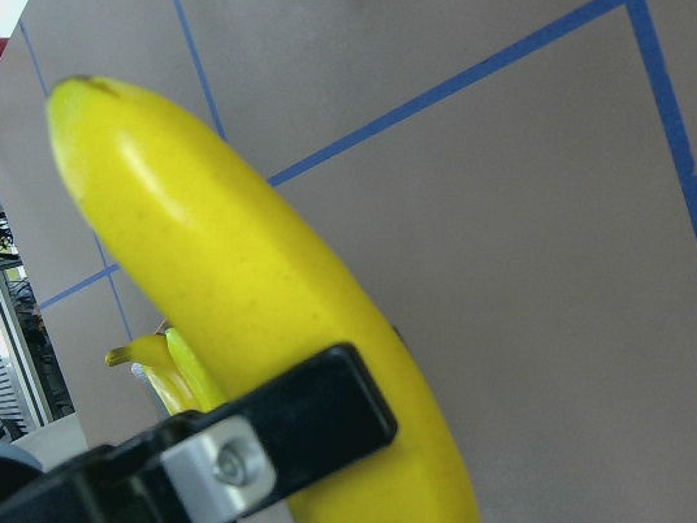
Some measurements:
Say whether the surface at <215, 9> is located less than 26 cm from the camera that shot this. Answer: Nope
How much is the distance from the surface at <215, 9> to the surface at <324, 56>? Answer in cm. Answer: The direct distance between the surface at <215, 9> and the surface at <324, 56> works out to 15.3 cm.
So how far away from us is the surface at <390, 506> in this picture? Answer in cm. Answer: The surface at <390, 506> has a depth from the camera of 11.0 cm.
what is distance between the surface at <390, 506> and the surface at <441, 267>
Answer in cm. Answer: distance from the surface at <390, 506> to the surface at <441, 267> is roughly 35.9 cm
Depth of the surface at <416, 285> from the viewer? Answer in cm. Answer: The picture puts the surface at <416, 285> at a depth of 48.3 cm.
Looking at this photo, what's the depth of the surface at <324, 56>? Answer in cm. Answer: In this image, the depth of the surface at <324, 56> is roughly 49.2 cm.
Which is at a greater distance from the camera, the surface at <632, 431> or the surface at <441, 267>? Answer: Checking the surface at <632, 431> against the surface at <441, 267>, the farther from the camera turns out to be the surface at <441, 267>.
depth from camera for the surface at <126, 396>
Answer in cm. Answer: The depth of the surface at <126, 396> is 98.5 cm.
